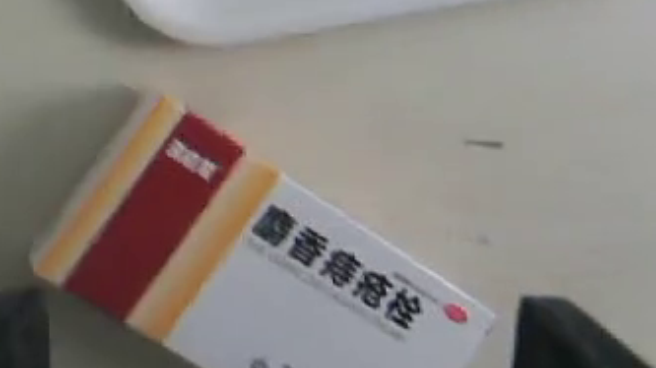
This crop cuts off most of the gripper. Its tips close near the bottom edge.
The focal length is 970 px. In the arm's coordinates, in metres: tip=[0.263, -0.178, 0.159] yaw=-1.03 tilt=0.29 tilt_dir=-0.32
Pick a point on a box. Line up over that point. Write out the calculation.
Box: at (188, 237)
Where the gripper would land: (169, 137)
Error right in the image ≈ 0.005 m
Error up in the image ≈ -0.027 m
Image right, in the arm's axes = (cos(yaw), sin(yaw)) = (cos(-1.03), sin(-1.03)) = (0.515, -0.857)
Image up, in the arm's axes = (-sin(yaw), cos(yaw)) = (0.857, 0.515)
Move = error right × image right + error up × image up = 0.005 × (0.515, -0.857) + (-0.027) × (0.857, 0.515) = (-0.021, -0.018) m
New position = tip + move = (0.263, -0.178) + (-0.021, -0.018) = (0.242, -0.196) m
Length of the move = √((-0.021)² + (-0.018)²) = 0.028 m
Lined up before the move (within 0.02 m)? 0.028 ≥ 0.02, so no
